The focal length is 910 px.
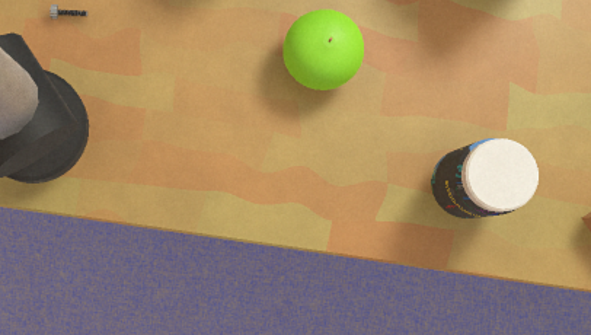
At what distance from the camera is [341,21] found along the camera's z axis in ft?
2.72

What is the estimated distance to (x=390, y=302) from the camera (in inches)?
71.00

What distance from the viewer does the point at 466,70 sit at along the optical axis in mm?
904

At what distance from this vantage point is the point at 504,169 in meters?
0.79

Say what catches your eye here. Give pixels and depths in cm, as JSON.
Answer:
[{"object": "jar", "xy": [485, 178], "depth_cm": 78.9}]

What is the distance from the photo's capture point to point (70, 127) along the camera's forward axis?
0.71 m

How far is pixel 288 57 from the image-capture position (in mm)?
836

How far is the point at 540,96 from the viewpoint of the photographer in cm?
91.1
